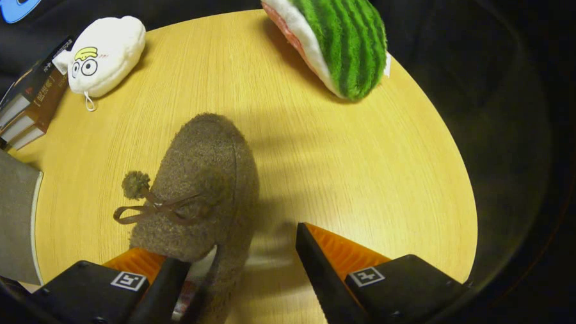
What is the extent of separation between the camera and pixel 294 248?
164 millimetres

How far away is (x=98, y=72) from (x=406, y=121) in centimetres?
44.4

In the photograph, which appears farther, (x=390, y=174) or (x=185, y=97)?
(x=185, y=97)

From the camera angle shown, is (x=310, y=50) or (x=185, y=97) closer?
(x=310, y=50)

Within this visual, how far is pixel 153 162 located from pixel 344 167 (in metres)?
0.20

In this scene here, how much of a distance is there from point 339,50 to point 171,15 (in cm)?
56.7

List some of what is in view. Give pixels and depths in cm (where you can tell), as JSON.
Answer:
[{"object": "fuzzy shoe", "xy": [203, 182]}, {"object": "table", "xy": [344, 163], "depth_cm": 19.9}]

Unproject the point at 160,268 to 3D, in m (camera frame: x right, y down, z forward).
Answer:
(-0.060, 0.065, 0.080)

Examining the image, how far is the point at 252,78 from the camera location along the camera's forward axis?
0.828ft

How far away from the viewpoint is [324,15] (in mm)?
157

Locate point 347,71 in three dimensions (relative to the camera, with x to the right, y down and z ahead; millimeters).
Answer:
(65, -102, 188)

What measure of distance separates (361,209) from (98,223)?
0.916 feet

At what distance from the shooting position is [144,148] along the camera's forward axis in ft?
0.66

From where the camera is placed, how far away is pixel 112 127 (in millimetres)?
215

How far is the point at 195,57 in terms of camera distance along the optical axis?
0.28 m

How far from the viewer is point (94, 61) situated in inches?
6.98

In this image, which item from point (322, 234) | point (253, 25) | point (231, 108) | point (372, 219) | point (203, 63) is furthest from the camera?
point (253, 25)

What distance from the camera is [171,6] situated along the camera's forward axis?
36.2 centimetres
